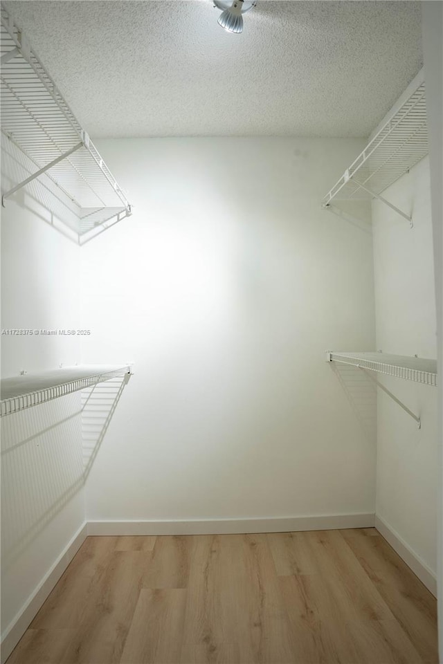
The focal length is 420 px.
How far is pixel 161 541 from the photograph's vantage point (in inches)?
94.7

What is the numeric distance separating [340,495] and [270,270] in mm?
1415

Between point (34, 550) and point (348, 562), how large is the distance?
149 centimetres

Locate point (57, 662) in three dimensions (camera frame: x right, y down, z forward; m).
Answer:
(-0.58, 1.17, 1.50)

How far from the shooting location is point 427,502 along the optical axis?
1.95 meters

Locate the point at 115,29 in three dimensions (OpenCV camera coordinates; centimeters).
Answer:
(-41, -118, 165)

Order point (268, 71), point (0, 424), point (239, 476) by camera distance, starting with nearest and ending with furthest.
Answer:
point (0, 424) → point (268, 71) → point (239, 476)

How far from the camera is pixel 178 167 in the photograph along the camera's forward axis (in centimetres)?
255

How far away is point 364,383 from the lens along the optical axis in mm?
2555

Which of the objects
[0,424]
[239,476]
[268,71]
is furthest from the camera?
[239,476]

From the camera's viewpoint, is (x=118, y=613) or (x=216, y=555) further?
(x=216, y=555)

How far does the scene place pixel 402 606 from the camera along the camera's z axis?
178 centimetres

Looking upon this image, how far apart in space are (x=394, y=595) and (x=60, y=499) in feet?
5.30

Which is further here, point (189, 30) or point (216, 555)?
point (216, 555)

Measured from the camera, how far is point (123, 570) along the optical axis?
6.86 feet

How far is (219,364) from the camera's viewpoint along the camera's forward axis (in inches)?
99.7

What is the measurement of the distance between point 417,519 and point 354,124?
84.0 inches

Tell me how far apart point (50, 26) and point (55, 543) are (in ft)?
7.33

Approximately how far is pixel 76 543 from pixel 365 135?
2864 mm

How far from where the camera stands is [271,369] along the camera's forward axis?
2.55m

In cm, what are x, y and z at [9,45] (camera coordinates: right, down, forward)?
(-58, -78, 115)

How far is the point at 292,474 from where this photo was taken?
99.5 inches

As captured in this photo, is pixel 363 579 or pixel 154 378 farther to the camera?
pixel 154 378
